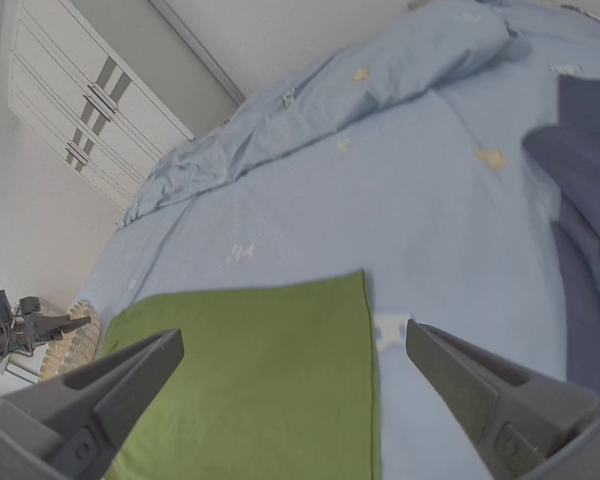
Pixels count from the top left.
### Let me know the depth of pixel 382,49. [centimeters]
34.8 cm

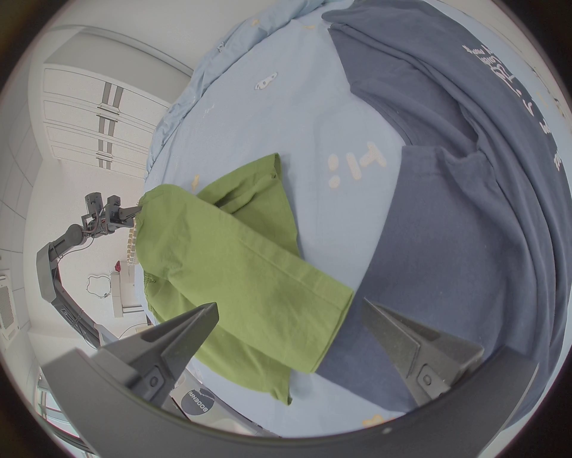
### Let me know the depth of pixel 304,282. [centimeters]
11.1 cm

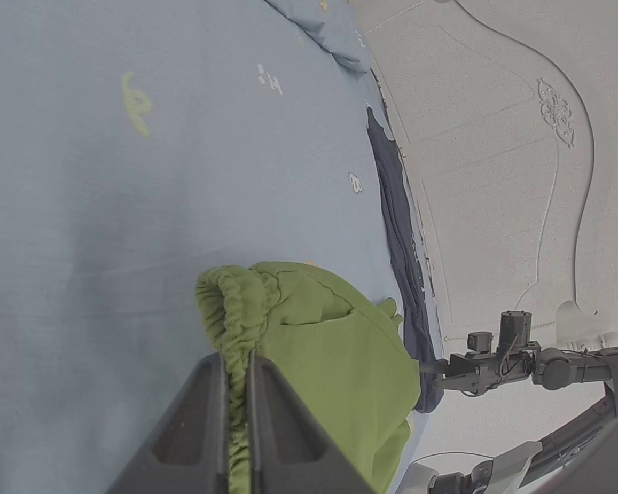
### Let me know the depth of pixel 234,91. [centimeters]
23.6 cm

